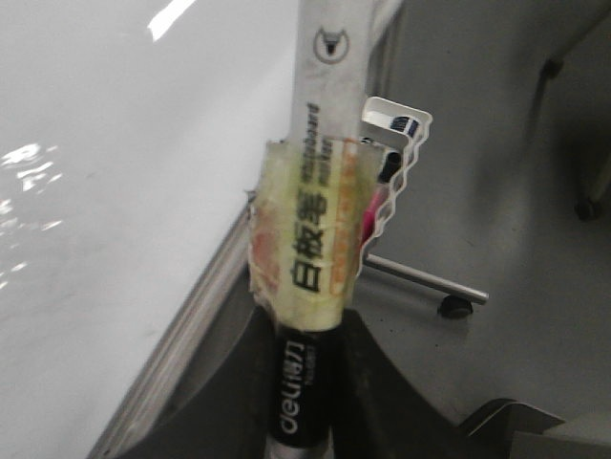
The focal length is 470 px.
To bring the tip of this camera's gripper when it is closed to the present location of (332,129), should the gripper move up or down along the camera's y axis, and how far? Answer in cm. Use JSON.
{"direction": "up", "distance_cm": 4.8}

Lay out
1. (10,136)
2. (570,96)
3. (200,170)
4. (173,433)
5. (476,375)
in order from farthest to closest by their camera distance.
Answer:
(570,96)
(476,375)
(200,170)
(10,136)
(173,433)

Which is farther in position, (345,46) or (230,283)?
(230,283)

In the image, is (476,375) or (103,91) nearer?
(103,91)

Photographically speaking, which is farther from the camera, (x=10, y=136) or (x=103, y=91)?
(x=103, y=91)

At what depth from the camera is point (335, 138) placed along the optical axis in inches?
3.47

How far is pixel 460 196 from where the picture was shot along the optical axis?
1.332 meters

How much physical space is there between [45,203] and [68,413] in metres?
0.082

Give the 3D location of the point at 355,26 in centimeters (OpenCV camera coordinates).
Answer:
(0.9, -3.3, 8.4)

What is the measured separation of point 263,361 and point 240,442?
0.024m

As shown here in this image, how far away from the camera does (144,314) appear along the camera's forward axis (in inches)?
8.14

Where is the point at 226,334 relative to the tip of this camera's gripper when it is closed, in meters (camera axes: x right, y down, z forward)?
(-0.038, 0.027, 0.112)

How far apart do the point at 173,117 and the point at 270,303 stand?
0.145 meters

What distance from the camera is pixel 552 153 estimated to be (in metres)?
1.407

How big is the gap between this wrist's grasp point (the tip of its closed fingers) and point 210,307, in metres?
0.119

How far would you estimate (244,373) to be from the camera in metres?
0.083

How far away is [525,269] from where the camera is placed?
1.213 m

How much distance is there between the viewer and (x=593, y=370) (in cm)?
107.2

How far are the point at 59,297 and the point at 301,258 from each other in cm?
13.4

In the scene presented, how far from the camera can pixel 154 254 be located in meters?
0.210

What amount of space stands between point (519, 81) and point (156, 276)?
1.625 m

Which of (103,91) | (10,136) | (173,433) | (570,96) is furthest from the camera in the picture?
(570,96)

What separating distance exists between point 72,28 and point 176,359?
5.72 inches

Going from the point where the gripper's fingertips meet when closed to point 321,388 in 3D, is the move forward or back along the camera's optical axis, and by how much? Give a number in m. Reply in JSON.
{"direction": "back", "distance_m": 0.022}

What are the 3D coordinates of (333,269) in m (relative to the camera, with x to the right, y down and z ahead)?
(0.005, 0.012, 0.094)

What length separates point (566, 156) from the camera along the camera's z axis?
1.399m

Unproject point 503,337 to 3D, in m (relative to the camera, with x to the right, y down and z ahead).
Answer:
(0.465, 0.298, 1.118)
